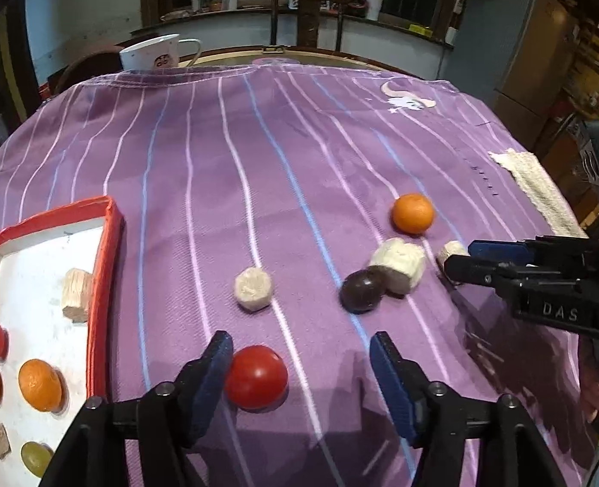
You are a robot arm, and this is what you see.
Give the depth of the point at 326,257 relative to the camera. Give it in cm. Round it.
18 cm, roughly.
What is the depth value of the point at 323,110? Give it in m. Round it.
Looks like 0.32 m.
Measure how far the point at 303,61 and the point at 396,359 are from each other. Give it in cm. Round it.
I get 61 cm.
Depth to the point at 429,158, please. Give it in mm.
Somewhere near 272 mm.
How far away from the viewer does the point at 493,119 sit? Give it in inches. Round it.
Roughly 17 in.
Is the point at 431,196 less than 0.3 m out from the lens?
yes
